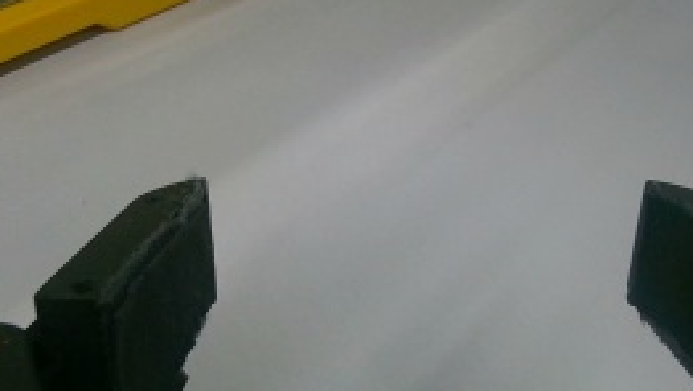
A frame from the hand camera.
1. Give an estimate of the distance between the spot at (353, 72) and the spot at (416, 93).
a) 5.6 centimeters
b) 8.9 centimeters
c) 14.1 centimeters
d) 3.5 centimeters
d
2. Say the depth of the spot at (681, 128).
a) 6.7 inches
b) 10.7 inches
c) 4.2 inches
b
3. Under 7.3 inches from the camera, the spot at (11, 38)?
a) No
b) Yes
a
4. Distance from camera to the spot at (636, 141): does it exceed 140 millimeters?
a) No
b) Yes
b
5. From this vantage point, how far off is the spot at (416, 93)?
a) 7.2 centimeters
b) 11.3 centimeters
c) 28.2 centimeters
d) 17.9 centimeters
c
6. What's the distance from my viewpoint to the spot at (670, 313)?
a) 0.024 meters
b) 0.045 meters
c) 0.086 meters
c
